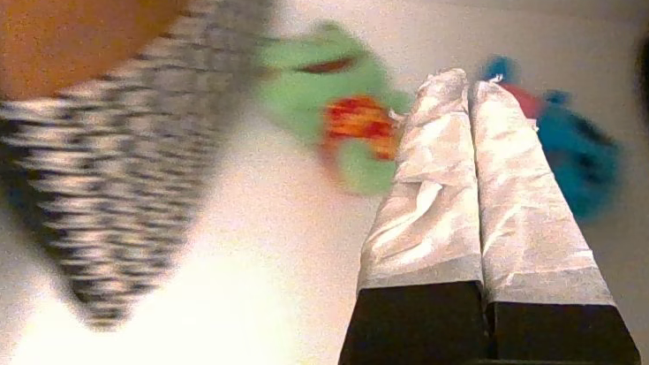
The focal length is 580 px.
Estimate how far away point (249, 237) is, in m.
0.474
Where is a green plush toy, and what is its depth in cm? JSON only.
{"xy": [327, 94], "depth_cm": 53.0}
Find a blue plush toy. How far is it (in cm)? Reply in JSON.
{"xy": [582, 154], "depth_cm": 50.6}
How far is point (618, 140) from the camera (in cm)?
65.0
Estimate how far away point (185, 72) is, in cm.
35.3
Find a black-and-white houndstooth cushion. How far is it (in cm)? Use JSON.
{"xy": [111, 140], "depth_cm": 30.6}
